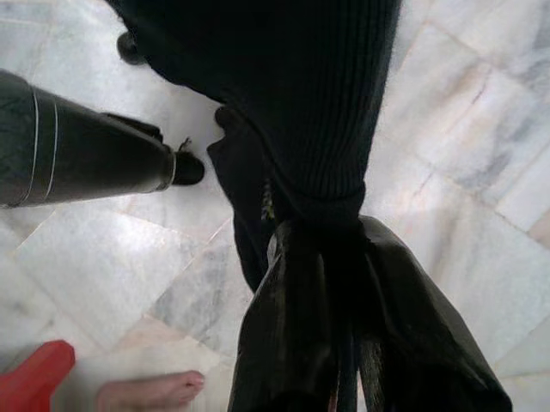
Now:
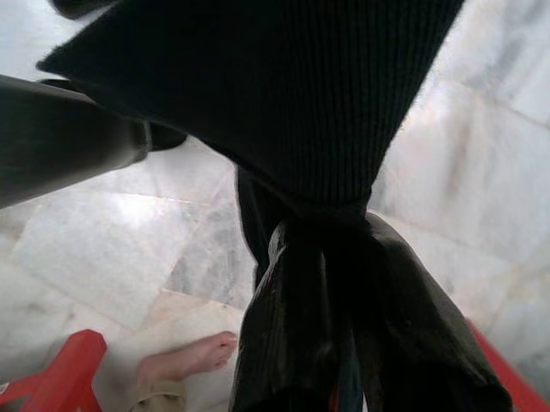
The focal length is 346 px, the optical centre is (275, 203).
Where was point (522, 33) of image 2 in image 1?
[510, 149]
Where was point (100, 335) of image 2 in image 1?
[73, 348]
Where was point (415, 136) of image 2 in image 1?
[406, 219]
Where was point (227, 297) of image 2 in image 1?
[204, 336]
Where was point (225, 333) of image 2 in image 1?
[194, 372]
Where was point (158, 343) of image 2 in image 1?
[126, 369]
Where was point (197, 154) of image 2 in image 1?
[207, 196]
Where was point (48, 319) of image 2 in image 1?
[28, 322]
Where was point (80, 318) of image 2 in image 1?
[58, 327]
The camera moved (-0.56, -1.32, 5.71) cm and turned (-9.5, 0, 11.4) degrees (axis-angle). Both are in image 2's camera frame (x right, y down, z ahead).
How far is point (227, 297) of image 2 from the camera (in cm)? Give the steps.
Same point in image 1: (204, 336)
Lens distortion: small
Without the rotation = (204, 336) rotated by (9.5, 0, -11.4) degrees = (228, 285)
Shift in y = 285 - 297 = -12 px
Pixels from centre = 285 - 203 = 82 px
Depth = (focal length * move down - pixels from centre * move ahead) / shift = (346 * (-1.32) - 82 * 5.71) / (-12) = (-456.72 - 468.22) / (-12) = -924.94 / (-12) = 77.1 cm
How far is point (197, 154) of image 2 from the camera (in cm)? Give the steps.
Same point in image 1: (207, 196)
Lens distortion: small
Without the rotation = (207, 196) rotated by (9.5, 0, -11.4) degrees = (200, 152)
Shift in x = 200 - 197 = 3 px, too small to triangulate
Estimated depth: about 66.9 cm
